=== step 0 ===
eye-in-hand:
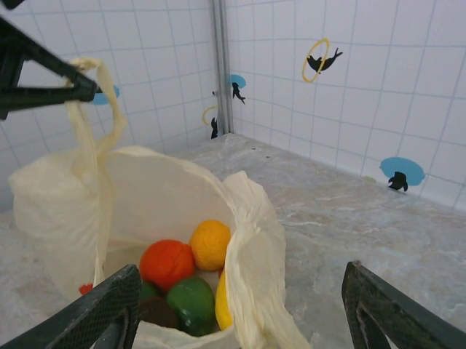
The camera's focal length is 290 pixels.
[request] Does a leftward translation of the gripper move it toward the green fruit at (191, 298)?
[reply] Yes
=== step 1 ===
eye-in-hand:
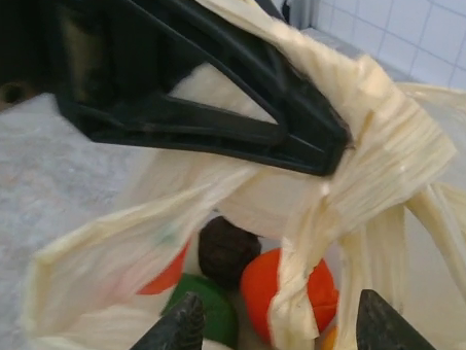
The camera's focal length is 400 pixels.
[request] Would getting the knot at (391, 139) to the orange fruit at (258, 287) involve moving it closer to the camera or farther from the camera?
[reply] Farther
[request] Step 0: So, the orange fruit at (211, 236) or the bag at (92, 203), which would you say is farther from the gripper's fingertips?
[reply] The orange fruit
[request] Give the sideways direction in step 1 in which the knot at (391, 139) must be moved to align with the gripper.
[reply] Left
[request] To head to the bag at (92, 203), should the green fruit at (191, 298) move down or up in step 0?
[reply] Up
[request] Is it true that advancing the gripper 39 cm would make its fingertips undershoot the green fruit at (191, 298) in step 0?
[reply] No
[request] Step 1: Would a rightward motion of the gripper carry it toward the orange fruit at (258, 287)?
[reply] No
